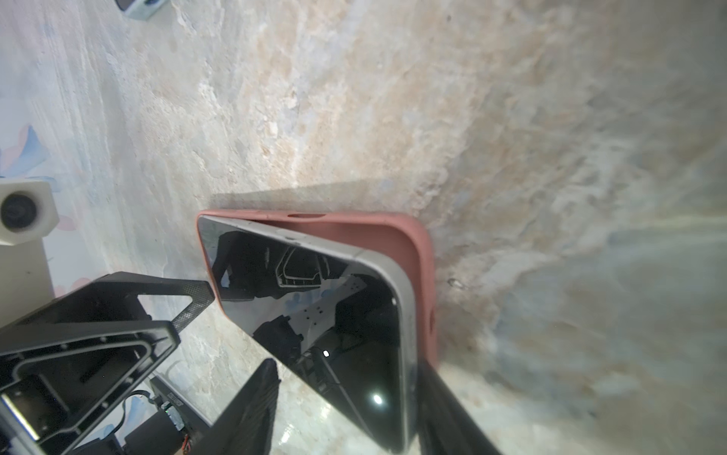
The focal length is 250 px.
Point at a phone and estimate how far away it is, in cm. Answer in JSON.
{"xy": [319, 297], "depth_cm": 10.0}
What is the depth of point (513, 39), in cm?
6.3
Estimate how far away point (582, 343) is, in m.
0.072
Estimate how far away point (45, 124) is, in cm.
37.9
